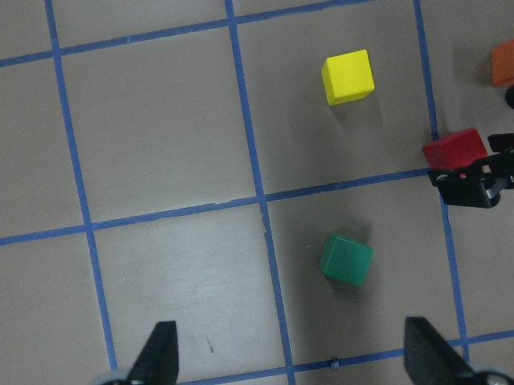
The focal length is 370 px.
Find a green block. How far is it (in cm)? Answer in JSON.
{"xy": [345, 261], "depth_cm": 45.1}
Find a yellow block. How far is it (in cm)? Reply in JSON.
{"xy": [347, 75], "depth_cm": 44.4}
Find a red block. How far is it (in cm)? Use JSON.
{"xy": [455, 150], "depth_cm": 44.5}
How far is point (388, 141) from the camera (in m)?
0.50
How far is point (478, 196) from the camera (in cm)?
34.9
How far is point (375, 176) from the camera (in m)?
0.50
